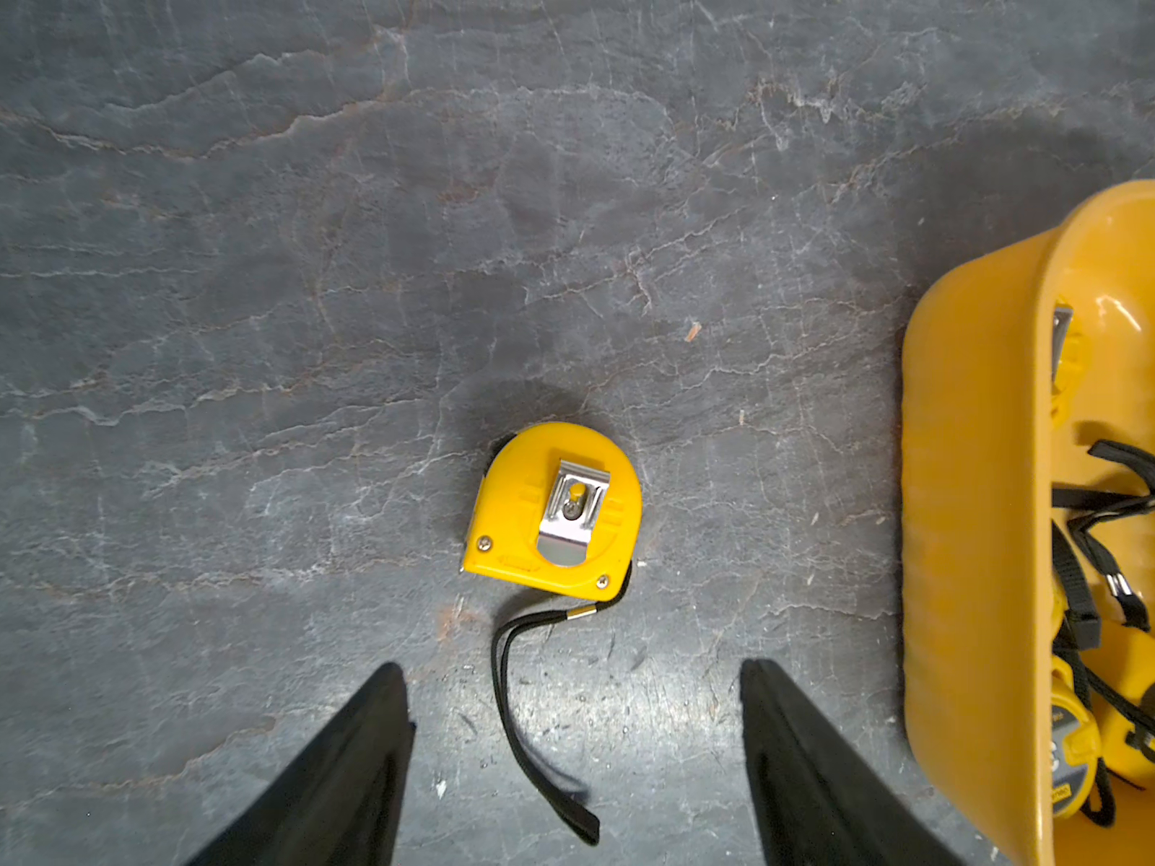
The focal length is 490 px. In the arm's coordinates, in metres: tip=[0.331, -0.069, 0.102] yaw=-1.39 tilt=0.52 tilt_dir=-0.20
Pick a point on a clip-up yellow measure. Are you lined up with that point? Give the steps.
Clip-up yellow measure: pixel (555, 521)
Going straight down, the gripper lands at: (524, 585)
Error right in the picture ≈ 0.010 m
Error up in the picture ≈ 0.021 m
Picture right, in the arm's axes = (cos(yaw), sin(yaw)) = (cos(-1.39), sin(-1.39)) = (0.180, -0.984)
Picture up, in the arm's axes = (-sin(yaw), cos(yaw)) = (0.984, 0.180)
Move = error right × picture right + error up × picture up = 0.010 × (0.180, -0.984) + 0.021 × (0.984, 0.180) = (0.022, -0.006) m
New position = tip + move = (0.331, -0.069) + (0.022, -0.006) = (0.353, -0.075) m
Distance to move = √(0.022² + (-0.006)²) = 0.023 m
Lined up (within 0.02 m)? 0.023 ≥ 0.02, so no
